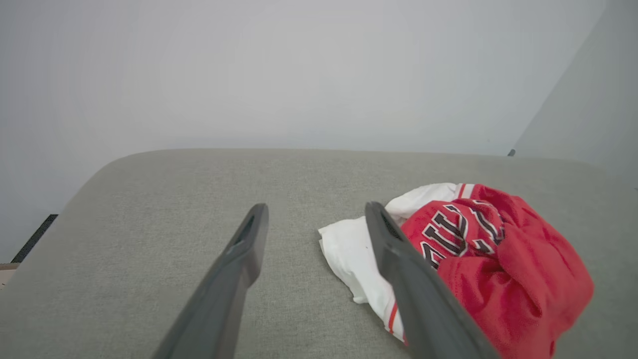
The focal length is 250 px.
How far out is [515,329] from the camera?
16.7cm

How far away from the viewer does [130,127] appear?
1.749 feet

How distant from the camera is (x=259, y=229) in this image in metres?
0.089

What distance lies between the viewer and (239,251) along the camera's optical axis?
7.7 centimetres

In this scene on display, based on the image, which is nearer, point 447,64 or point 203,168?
point 203,168

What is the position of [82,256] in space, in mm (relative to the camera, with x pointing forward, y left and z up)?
(260, 259, -90)

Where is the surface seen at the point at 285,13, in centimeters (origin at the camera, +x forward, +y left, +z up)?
(43.2, 5.7, 28.6)

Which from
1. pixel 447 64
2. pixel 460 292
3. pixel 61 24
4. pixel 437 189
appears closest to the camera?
pixel 460 292

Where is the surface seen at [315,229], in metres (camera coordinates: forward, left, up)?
(0.303, 0.002, -0.068)

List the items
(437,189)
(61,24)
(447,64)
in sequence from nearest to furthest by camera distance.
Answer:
(437,189), (61,24), (447,64)

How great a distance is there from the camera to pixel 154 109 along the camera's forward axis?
0.515 metres

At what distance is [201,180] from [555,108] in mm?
944

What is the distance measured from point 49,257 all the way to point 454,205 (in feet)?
1.462

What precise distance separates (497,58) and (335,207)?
1.756 feet

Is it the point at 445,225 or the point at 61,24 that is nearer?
the point at 445,225

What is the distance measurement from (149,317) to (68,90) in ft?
1.697

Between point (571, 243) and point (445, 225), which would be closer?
point (445, 225)

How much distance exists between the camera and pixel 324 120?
0.588 m

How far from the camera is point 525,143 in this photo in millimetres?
754

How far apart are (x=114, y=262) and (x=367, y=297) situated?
26.4 cm

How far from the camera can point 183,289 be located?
23.7 centimetres

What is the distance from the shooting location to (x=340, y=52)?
1.613 ft

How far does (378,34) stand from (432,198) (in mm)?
356
